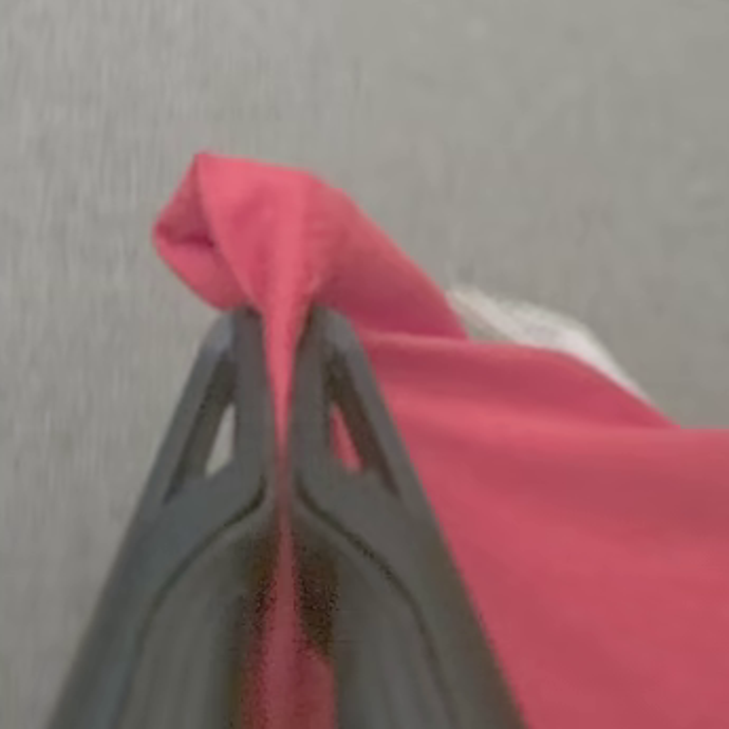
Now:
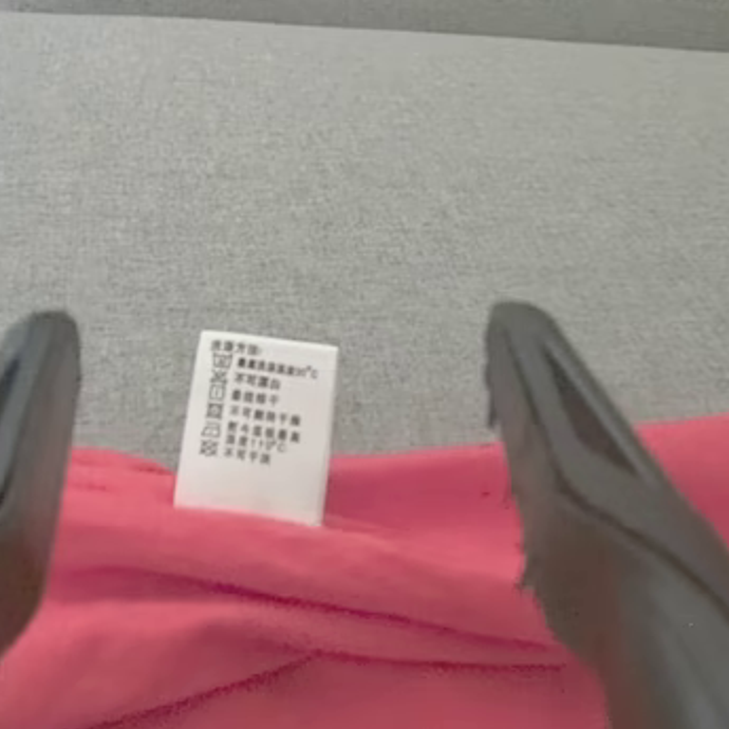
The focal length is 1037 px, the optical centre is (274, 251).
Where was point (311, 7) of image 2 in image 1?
out of view
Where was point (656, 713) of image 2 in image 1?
on the gripper
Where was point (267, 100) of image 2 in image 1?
[505, 125]
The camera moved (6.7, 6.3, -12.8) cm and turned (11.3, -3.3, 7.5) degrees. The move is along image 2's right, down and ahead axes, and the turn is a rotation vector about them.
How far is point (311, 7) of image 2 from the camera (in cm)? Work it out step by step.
Match in image 1: out of view, so can't triangulate
Depth by eye ≈ 61.1 cm
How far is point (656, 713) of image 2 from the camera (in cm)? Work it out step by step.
Match in image 1: it moves with the camera, so can't triangulate
Depth by eye ≈ 6.8 cm
